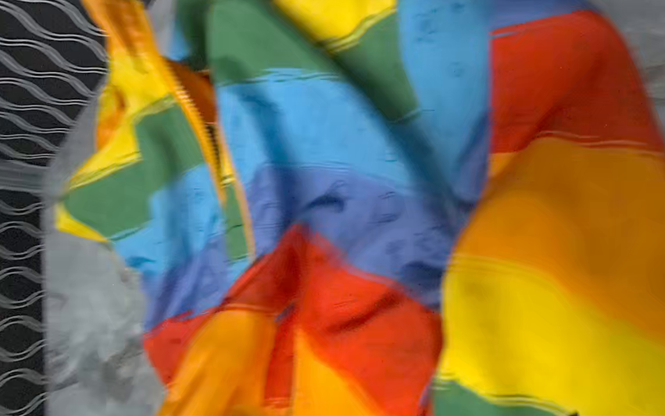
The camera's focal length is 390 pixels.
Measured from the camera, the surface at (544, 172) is 155 mm away.
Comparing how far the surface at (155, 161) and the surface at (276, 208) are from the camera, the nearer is the surface at (276, 208).
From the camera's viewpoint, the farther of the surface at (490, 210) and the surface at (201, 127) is the surface at (201, 127).
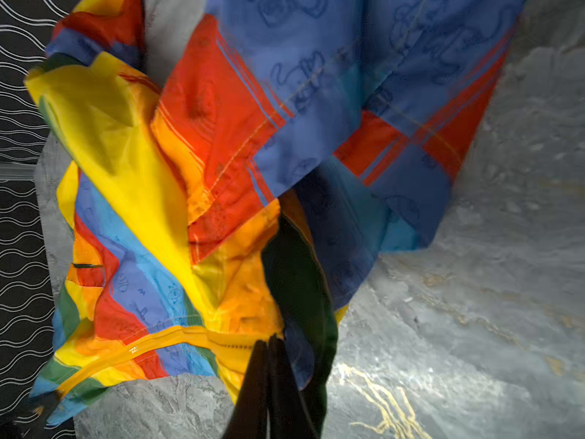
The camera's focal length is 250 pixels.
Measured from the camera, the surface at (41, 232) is 632 mm away.
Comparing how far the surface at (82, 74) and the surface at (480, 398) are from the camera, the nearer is the surface at (480, 398).
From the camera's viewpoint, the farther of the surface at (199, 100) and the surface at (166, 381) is the surface at (166, 381).
